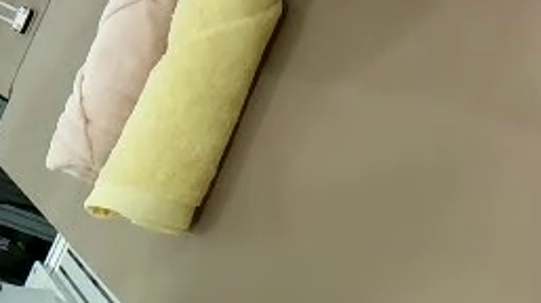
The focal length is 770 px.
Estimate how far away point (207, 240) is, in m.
0.576
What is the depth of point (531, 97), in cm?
36.1
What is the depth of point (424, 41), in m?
0.445
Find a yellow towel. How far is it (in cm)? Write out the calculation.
Position in the image: (182, 95)
Edges: (147, 79), (239, 121)
Size in pixels = √((239 − 147)² + (121 − 79)²) = 101 px
Physical size ≈ 7.7 cm
Depth = focal length × physical size ÷ size in pixels = 770 × 7.7 ÷ 101 = 58.7 cm
